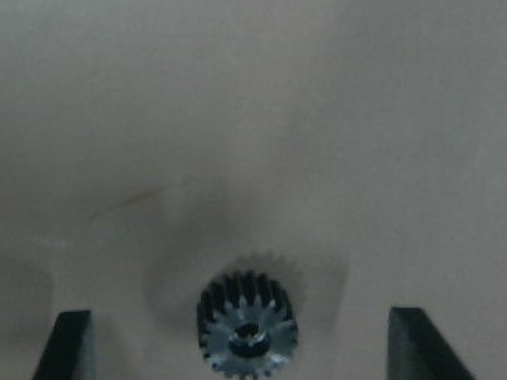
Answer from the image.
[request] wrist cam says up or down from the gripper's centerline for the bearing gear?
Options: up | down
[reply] up
